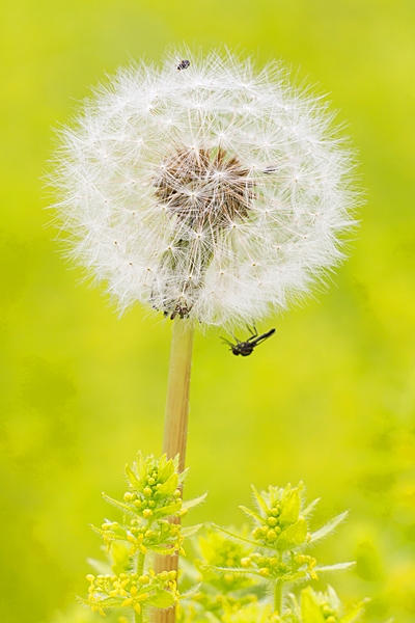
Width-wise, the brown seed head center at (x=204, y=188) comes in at 0.5 in.
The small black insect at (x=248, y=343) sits 6.4 in from the camera.
